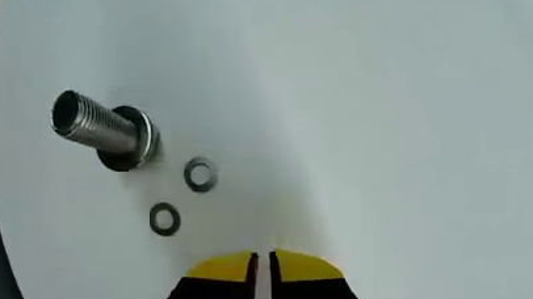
<question>Can I get the width of the silver washer at (200,175)? (Unit: metres) Number only.</question>
<answer>0.018</answer>
<question>For the threaded stud at (91,126) and the black washer at (163,218), whose distance to the camera is larger?</question>
<answer>black washer</answer>
<question>What distance is there between the black washer at (163,218) and the threaded stud at (91,126)? (Unit: metres) Number only.</question>
<answer>0.070</answer>
<question>How distant is the white table at (403,51) from the silver washer at (200,175)? (Unit: metres) Number only.</question>
<answer>0.149</answer>
